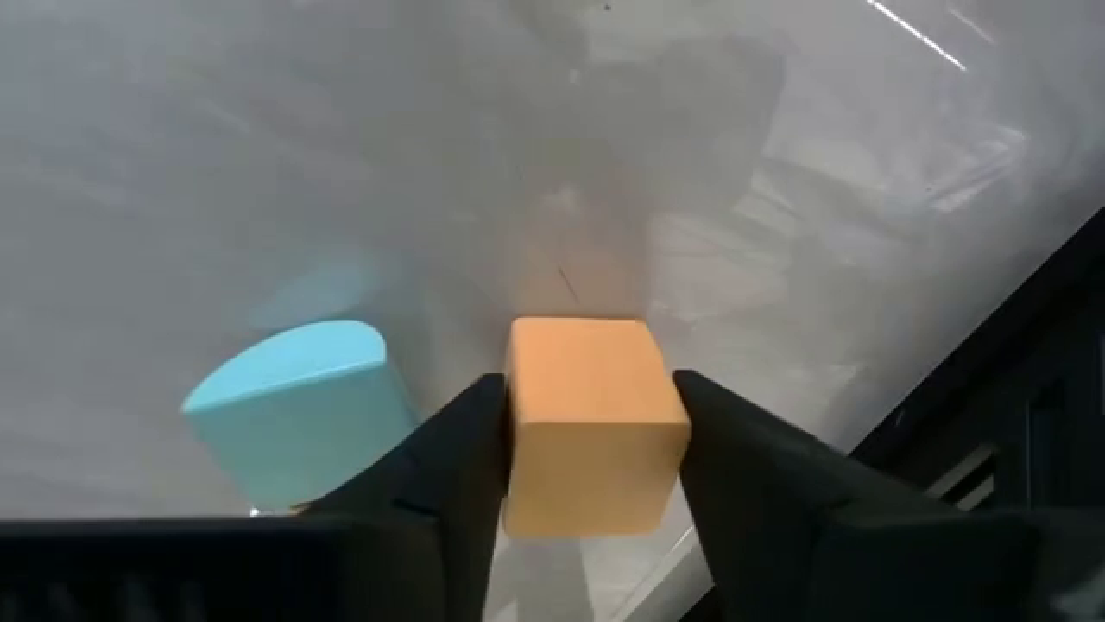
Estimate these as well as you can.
Along the camera's viewing axis, the pale teal block is 108 millimeters out.
A grasp on the orange cube requires a jaw opening of about 29 millimeters.
The estimate for the length of the orange cube is 42 millimeters.
The camera depth at the orange cube is 92 millimeters.
The real-world distance between the pale teal block at (304, 424) and the orange cube at (587, 439) is approximately 56 millimeters.
